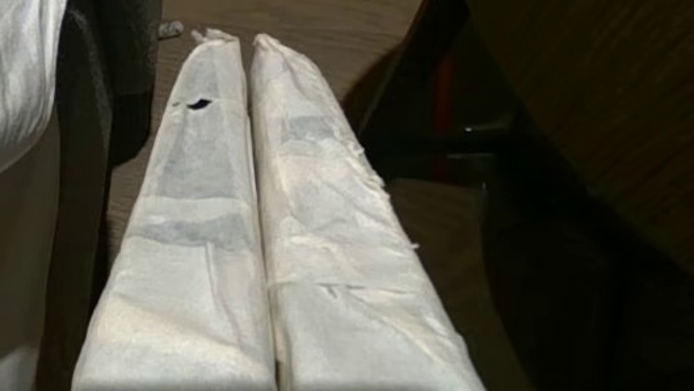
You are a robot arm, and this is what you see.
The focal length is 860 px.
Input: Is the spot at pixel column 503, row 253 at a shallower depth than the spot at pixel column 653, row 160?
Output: No
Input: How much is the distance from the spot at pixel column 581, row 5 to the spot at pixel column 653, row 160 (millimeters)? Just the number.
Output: 59
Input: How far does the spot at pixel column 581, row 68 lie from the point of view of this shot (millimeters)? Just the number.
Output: 328
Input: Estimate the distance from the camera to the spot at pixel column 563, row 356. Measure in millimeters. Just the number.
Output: 776
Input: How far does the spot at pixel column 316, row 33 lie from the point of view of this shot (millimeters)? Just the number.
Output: 881
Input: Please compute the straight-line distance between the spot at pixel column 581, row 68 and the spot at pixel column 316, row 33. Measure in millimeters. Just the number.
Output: 578
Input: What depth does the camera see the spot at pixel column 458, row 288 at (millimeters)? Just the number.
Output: 814
